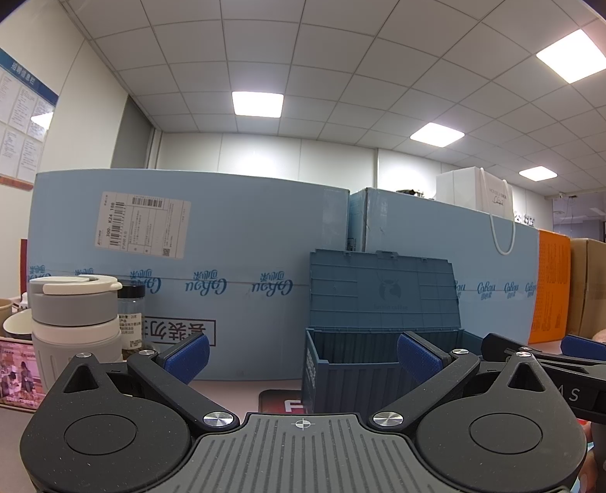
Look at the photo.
Work out how far the spot at pixel x=303, y=167 is from the camera's viewpoint.
Around 13.5 ft.
what is distance of the spot at pixel x=543, y=186 to the camera
Around 13.6 ft.
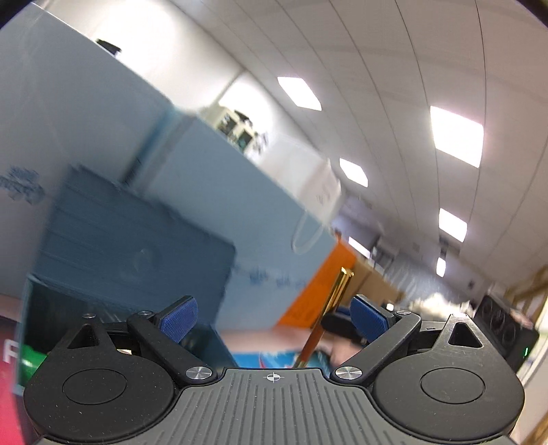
Work out how far the spot at pixel x=195, y=264 is from the camera's viewpoint.
Around 0.8 ft.
what is distance of the spot at pixel x=422, y=150 to the camera
Around 8.5 ft.
